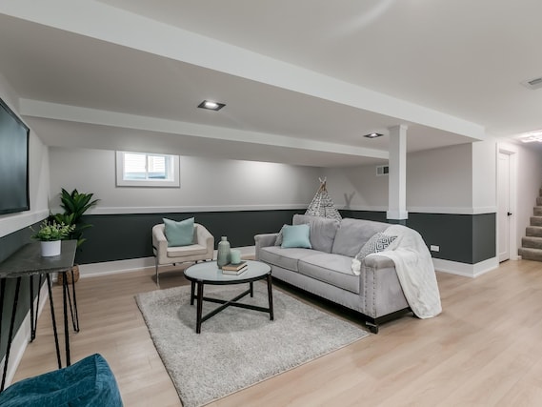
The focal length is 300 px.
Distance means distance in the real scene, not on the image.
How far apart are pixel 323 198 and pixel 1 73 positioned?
201 inches

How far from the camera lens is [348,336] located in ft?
8.60

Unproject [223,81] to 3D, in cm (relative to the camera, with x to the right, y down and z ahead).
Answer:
(-36, -92, 228)

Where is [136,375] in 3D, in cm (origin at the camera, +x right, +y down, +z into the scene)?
(-95, 121, 213)

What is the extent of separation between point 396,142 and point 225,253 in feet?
7.83

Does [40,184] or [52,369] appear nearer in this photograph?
[52,369]

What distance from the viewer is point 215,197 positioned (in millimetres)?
5955

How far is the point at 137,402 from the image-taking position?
184 centimetres

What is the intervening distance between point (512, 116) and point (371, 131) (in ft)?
5.87

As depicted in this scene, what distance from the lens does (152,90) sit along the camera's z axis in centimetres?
250

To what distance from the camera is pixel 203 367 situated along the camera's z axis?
85.5 inches

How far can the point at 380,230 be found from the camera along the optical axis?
3505 millimetres

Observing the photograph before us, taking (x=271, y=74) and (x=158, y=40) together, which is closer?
(x=158, y=40)

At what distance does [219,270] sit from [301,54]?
7.05 ft

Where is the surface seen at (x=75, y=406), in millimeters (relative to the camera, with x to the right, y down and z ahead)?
(-661, 688, 1026)

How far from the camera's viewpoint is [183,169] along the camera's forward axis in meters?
5.58

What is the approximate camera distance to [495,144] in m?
5.03

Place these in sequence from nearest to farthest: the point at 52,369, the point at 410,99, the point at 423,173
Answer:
the point at 52,369 → the point at 410,99 → the point at 423,173

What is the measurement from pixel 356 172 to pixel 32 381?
636 cm

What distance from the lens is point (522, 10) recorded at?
66.8 inches

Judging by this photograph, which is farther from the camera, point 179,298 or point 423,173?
point 423,173

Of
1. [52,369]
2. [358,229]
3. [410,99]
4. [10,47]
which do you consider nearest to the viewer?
[10,47]

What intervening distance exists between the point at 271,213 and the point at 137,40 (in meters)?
5.16
